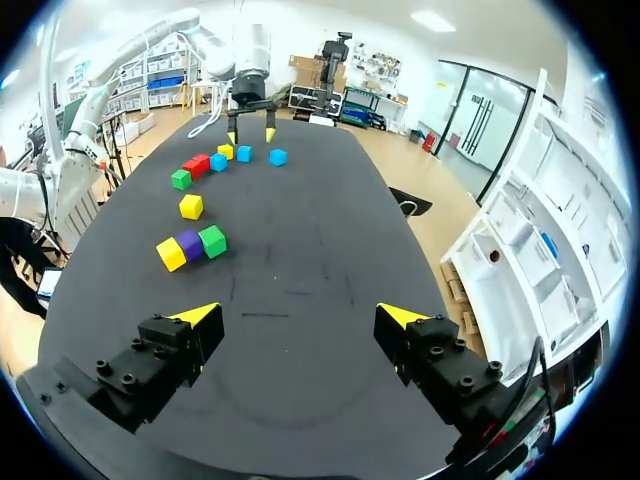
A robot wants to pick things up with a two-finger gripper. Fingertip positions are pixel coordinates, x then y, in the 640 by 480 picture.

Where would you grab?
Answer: [[164, 186], [200, 179]]

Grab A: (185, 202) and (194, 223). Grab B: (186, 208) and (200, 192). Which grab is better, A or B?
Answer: A

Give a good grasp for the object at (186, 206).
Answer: [[176, 206], [212, 212]]

